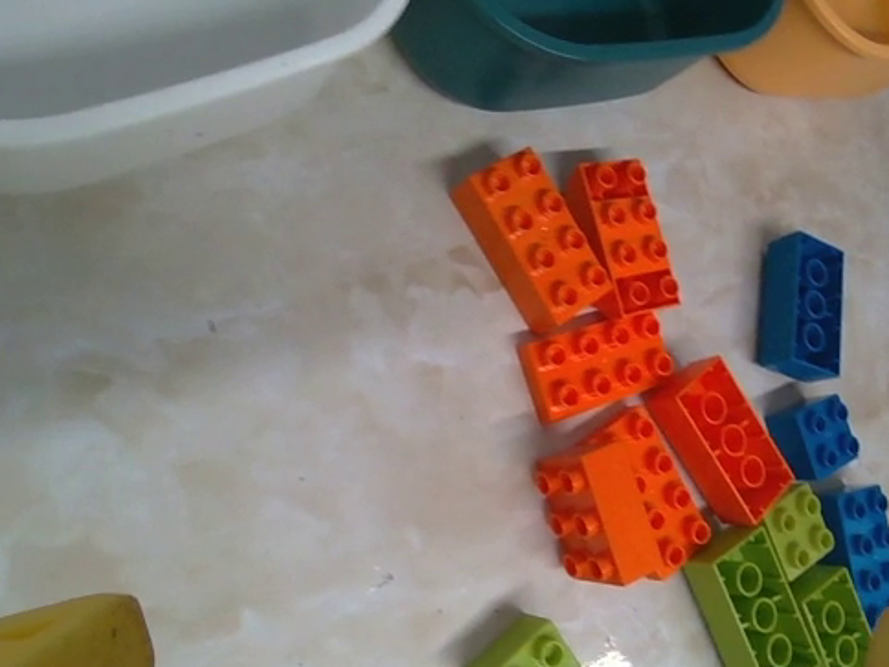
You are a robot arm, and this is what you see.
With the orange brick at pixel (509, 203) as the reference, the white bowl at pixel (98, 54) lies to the left in the picture.
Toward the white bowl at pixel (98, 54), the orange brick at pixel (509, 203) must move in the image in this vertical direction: up.
